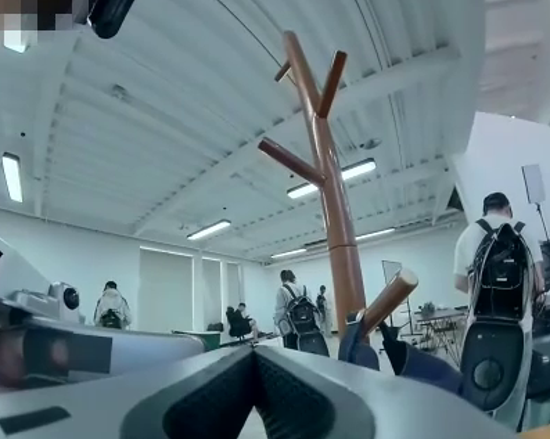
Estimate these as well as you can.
From where this photo was taken, how far away is pixel (225, 175)? Give it in m. 2.63 metres.
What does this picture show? A wide view from a gripper's camera shows a wooden stand with branching pegs in a large white room, where several people, some wearing backpacks, are standing or sitting in the background.
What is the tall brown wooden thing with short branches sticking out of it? A coat rack
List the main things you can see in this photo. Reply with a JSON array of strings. ["wooden coat rack", "people", "backpacks", "ceiling lights", "gripper", "table", "white walls"]
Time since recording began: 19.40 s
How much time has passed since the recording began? 19.40 s have passed since the recording began.
In terms of distance to the camera, which is greater: the peg at (391, 303) or pixel (155, 215)? Pixel (155, 215).
If I'm looking through this camera, how far away is pixel (117, 180)? Give it in m. 2.64 metres.
